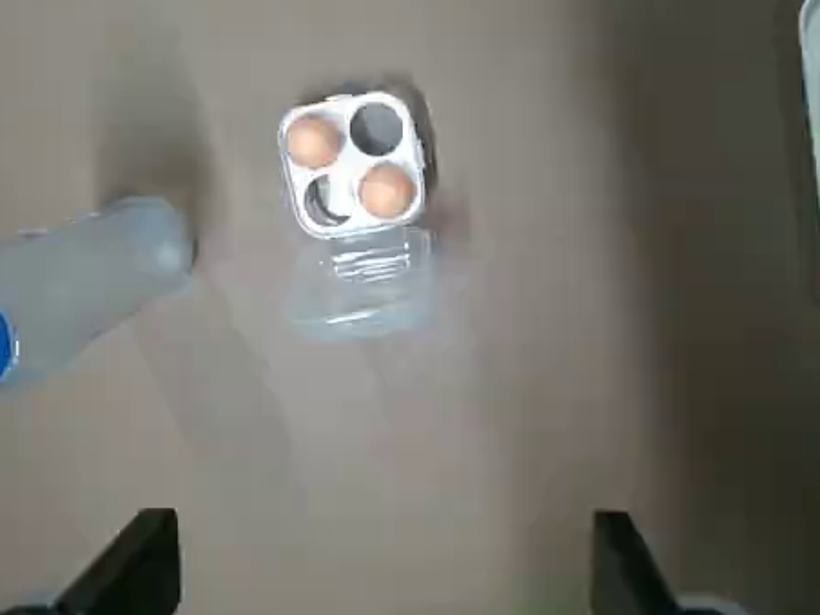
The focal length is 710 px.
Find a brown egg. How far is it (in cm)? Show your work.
Position in the image: (385, 187)
Edge pixels: (367, 172), (406, 211)
Size in pixels = sqrt((406 - 367)^2 + (211 - 172)^2) = 55 px
Physical size: about 4.2 cm
Depth = focal length * physical size / size in pixels = 710 * 4.2 / 55 = 54.2 cm
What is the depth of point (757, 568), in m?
0.636
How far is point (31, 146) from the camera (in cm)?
58.4
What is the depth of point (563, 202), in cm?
56.5
